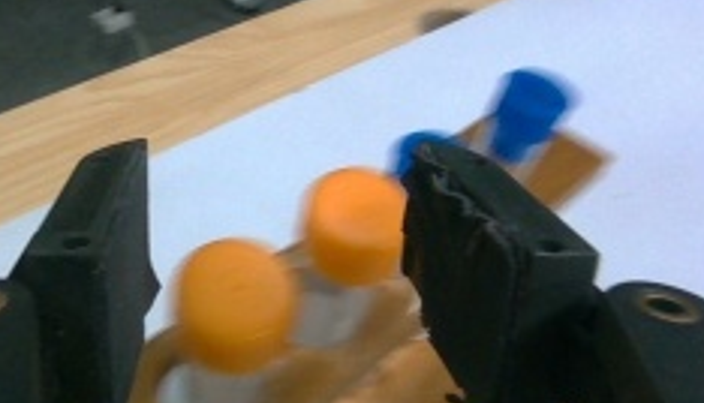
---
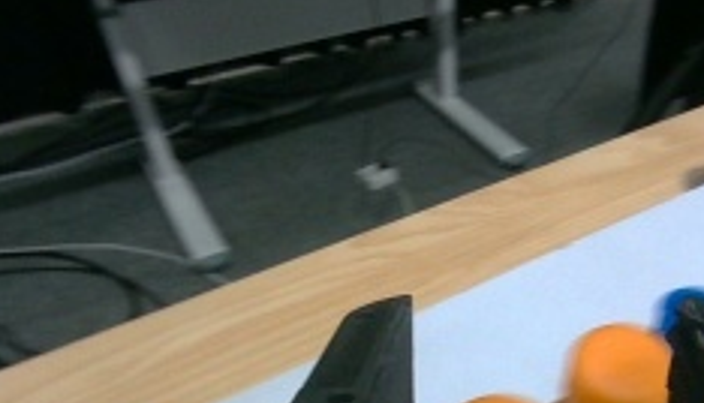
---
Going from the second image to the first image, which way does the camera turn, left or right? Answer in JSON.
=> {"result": "right"}
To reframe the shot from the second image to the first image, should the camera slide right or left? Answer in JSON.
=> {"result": "right"}
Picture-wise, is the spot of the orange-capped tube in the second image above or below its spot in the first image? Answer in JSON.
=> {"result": "below"}
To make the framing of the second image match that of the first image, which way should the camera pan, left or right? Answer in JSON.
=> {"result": "right"}
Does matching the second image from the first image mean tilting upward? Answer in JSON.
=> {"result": "yes"}
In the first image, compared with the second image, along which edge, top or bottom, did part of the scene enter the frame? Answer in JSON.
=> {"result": "bottom"}
